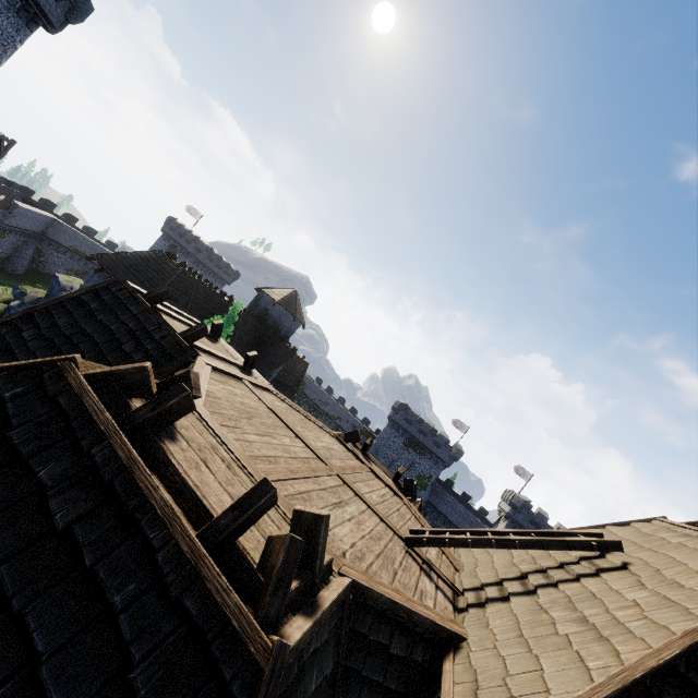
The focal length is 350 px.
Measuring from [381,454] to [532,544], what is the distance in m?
48.3

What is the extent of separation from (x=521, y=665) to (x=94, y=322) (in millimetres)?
8149

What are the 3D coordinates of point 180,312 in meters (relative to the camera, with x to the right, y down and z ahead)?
(-4.39, -0.95, 9.10)

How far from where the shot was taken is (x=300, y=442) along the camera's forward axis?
21.9ft

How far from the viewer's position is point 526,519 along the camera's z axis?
43938 millimetres

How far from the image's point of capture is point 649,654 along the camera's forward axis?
281 centimetres

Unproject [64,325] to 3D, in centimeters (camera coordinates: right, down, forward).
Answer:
(-536, -44, 658)

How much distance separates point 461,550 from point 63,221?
208 ft

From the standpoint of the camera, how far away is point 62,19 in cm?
2178

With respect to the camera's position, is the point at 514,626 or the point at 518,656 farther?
the point at 514,626

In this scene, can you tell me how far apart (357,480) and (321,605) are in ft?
15.5

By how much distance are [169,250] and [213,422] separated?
67.9 m

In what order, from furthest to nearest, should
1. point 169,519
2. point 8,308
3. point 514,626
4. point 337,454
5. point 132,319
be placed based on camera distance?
point 8,308 → point 337,454 → point 132,319 → point 514,626 → point 169,519

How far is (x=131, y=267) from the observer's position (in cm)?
2356

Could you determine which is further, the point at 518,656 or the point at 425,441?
the point at 425,441

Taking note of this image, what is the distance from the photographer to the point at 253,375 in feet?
29.5

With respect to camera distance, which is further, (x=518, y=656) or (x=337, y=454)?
(x=337, y=454)

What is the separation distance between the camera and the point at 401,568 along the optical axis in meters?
4.70

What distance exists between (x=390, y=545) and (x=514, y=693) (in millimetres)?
2434

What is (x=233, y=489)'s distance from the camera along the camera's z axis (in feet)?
10.9

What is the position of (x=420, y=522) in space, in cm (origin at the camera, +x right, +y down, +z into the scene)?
(161, 392, 786)

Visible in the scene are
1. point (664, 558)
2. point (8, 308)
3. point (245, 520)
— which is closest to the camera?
point (245, 520)

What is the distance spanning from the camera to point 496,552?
7082mm
